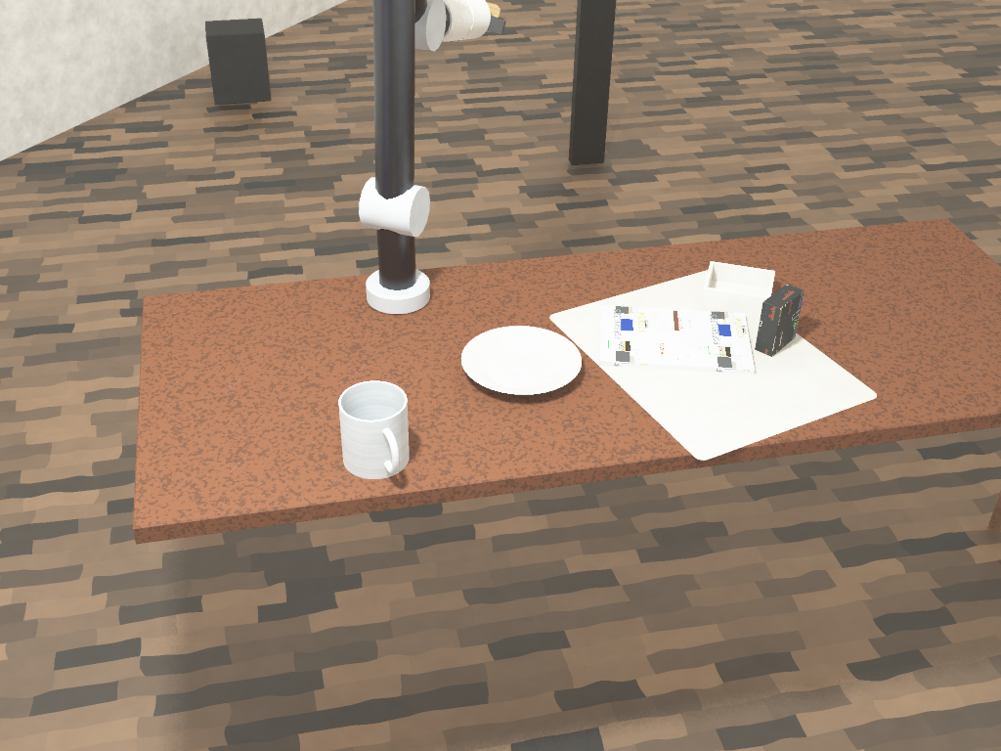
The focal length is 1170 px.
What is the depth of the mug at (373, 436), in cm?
158.0
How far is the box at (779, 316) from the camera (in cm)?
177.8
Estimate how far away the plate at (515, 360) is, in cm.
174.5
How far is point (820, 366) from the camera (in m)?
1.792
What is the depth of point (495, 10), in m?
2.000
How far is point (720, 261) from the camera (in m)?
2.048
